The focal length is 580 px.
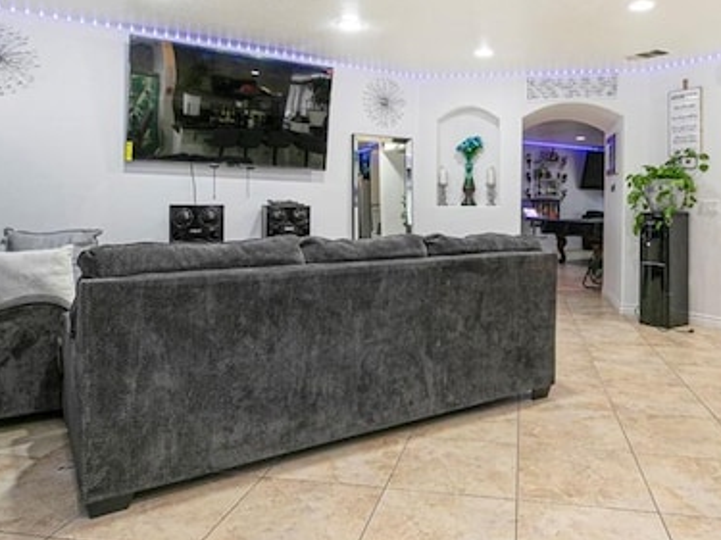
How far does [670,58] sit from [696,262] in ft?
6.27

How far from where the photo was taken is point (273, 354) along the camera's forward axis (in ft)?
7.84

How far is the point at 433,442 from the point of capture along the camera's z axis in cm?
264

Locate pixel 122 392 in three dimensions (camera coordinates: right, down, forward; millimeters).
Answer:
(-797, 414, 2165)

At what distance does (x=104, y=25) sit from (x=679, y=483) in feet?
16.7

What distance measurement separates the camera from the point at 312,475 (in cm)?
240

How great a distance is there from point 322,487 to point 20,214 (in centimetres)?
367

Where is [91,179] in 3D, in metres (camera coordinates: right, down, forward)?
(-2.11, -0.74, 4.98)

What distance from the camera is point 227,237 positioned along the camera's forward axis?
5560 millimetres

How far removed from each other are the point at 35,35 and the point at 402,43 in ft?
9.25

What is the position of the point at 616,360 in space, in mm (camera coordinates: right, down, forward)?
(1805, 638, 3880)

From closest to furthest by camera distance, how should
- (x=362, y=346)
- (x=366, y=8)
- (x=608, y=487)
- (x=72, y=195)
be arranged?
(x=608, y=487), (x=362, y=346), (x=366, y=8), (x=72, y=195)

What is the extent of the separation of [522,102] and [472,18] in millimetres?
1864

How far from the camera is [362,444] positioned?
266 cm

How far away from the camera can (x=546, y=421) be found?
2813 millimetres

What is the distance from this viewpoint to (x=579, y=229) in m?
9.20

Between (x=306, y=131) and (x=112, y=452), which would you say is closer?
(x=112, y=452)

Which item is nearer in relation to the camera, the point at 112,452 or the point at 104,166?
the point at 112,452

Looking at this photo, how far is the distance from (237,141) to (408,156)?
1.82m

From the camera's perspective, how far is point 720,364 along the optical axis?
12.1ft

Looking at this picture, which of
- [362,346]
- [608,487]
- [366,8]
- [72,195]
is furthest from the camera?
[72,195]

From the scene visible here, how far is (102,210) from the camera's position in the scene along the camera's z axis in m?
5.05

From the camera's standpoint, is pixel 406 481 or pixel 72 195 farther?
pixel 72 195
